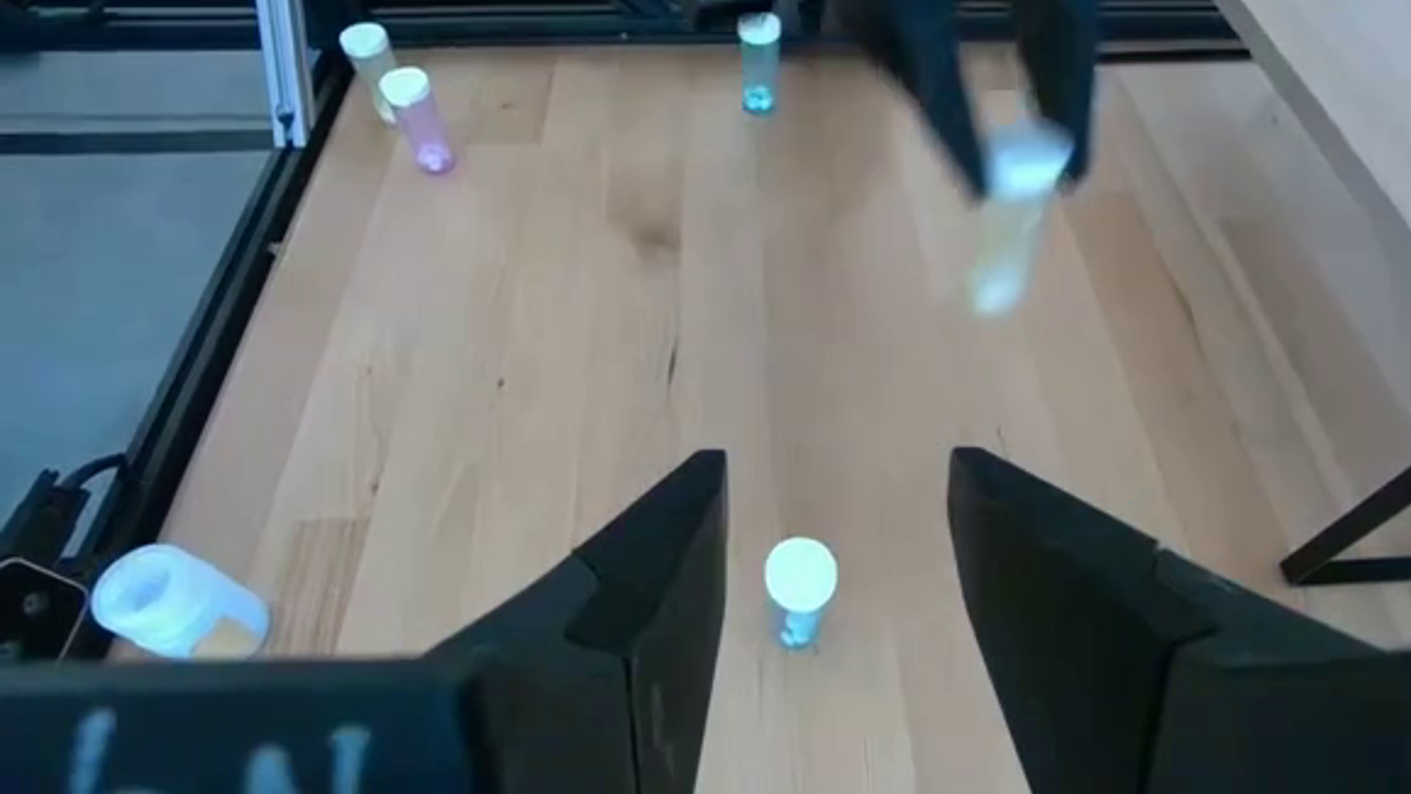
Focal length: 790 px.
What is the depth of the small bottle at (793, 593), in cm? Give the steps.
Real size ~ 2.4 cm
Edges: (767, 593), (833, 593)
Apparent size = 833 - 767 = 66 px
Depth = focal length * real size / apparent size = 790 * 2.4 / 66 = 28.7 cm
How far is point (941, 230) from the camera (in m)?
0.478
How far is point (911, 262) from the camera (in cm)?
46.3
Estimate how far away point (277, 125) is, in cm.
51.5
